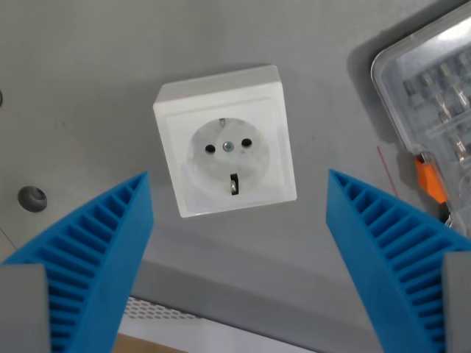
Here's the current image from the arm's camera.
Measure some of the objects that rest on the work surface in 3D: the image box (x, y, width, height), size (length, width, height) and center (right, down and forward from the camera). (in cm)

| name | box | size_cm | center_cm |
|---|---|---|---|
| white power socket | [154, 65, 143, 152] | [5.9, 5.8, 5.1] | [-0.4, -2.1, 23.0] |

